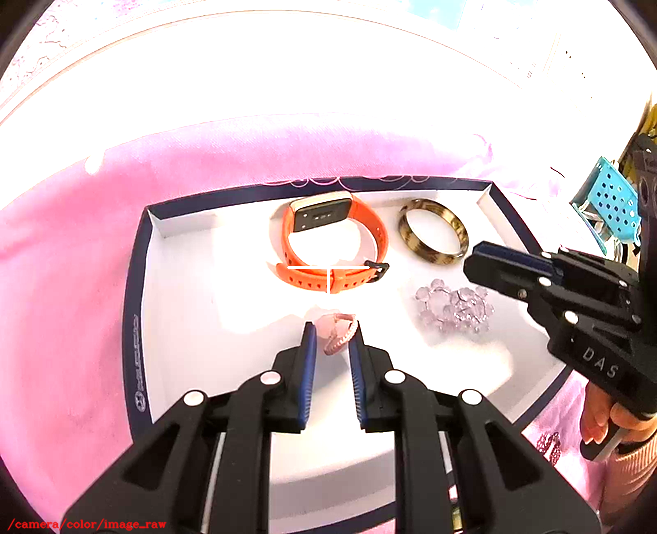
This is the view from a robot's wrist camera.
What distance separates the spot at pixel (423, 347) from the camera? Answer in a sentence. From where the picture was taken, the spot at pixel (423, 347) is about 13.7 cm away.
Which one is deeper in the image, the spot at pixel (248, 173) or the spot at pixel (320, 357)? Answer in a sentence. Of the two, the spot at pixel (320, 357) and the spot at pixel (248, 173), the farther is the spot at pixel (248, 173).
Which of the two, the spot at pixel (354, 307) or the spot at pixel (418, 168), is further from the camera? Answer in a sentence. Of the two, the spot at pixel (354, 307) and the spot at pixel (418, 168), the farther is the spot at pixel (418, 168).
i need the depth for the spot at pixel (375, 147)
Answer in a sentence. The z-distance from the camera to the spot at pixel (375, 147) is 21.9 cm.
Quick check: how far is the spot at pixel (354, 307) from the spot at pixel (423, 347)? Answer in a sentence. The distance separating the spot at pixel (354, 307) and the spot at pixel (423, 347) is roughly 4.8 cm.
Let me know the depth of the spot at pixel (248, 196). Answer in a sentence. In this image, the depth of the spot at pixel (248, 196) is roughly 14.9 cm.
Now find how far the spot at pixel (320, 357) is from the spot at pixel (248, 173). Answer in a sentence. Measured in 3D, the distance from the spot at pixel (248, 173) to the spot at pixel (320, 357) is 16.0 cm.
